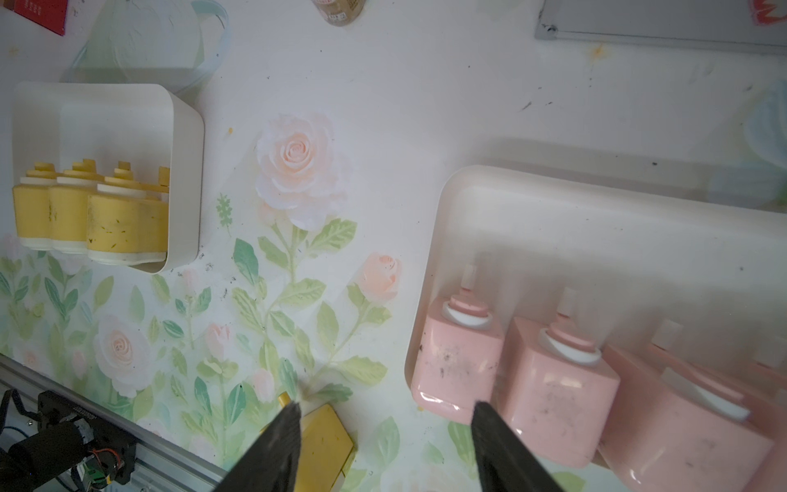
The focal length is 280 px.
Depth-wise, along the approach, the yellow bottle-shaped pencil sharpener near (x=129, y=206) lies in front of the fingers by 19.4 centimeters.
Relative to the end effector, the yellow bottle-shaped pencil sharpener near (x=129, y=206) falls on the left.
